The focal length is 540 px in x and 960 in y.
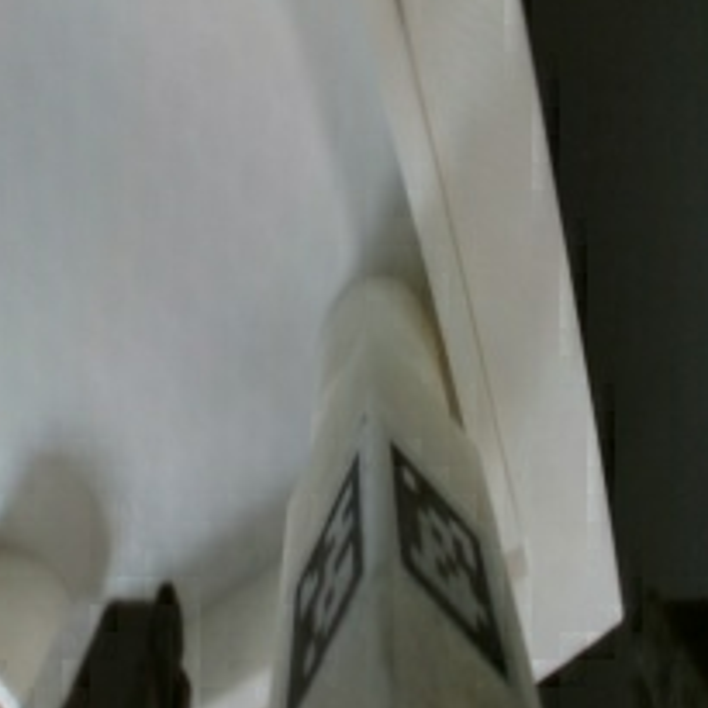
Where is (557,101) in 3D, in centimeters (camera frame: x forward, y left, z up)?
(13.3, -5.0, 3.5)

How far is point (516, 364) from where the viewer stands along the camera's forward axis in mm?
119

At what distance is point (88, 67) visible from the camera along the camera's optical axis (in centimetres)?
13.0

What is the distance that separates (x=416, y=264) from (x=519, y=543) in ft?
0.154

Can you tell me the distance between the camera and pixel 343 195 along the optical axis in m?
0.137

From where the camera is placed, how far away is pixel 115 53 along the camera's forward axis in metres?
0.129

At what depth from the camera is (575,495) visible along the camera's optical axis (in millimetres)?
128

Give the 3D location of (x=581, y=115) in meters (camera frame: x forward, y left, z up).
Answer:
(0.134, -0.057, 0.033)

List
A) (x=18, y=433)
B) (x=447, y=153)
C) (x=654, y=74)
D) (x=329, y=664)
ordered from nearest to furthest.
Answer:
(x=329, y=664), (x=447, y=153), (x=654, y=74), (x=18, y=433)

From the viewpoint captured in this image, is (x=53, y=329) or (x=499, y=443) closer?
(x=499, y=443)

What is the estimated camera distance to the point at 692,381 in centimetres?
15.2

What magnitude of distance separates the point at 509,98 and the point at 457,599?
0.056 meters

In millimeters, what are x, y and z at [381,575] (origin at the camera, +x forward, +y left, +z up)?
(72, -4, -17)

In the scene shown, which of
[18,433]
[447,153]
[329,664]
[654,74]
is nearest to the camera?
[329,664]

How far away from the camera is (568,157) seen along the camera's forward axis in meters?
0.136

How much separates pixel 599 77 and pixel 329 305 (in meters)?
0.074

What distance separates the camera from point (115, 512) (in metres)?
0.158

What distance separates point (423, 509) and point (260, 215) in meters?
0.071

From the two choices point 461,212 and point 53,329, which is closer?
point 461,212

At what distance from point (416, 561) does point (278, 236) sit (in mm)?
76

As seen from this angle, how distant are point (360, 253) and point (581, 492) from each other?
63 mm

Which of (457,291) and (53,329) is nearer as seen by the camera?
(457,291)

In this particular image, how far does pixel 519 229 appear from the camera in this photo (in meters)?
0.112
